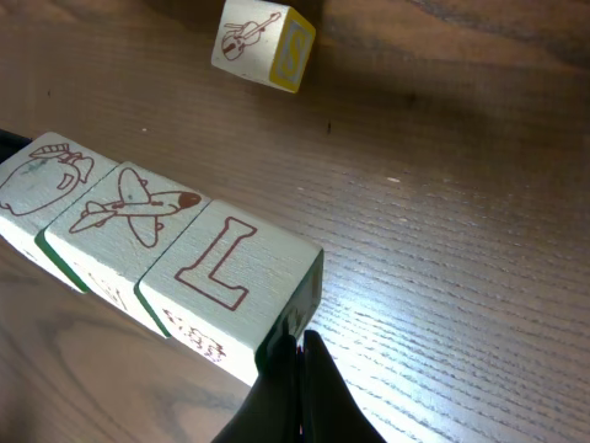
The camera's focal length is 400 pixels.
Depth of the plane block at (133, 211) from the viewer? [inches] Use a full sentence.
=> The z-distance from the camera to the plane block at (133, 211) is 3.8 in.
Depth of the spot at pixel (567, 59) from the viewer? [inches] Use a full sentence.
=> The z-distance from the camera to the spot at pixel (567, 59) is 5.6 in.
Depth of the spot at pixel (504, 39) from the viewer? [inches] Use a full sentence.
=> The z-distance from the camera to the spot at pixel (504, 39) is 5.9 in.
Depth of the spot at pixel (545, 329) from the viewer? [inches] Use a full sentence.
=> The z-distance from the camera to the spot at pixel (545, 329) is 6.1 in.
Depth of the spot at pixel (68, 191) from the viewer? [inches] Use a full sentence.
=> The z-distance from the camera to the spot at pixel (68, 191) is 4.0 in.
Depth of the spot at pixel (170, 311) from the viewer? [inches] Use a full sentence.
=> The z-distance from the camera to the spot at pixel (170, 311) is 3.4 in.
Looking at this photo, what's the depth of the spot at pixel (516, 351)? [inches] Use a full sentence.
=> Looking through the camera, the spot at pixel (516, 351) is about 6.3 in away.
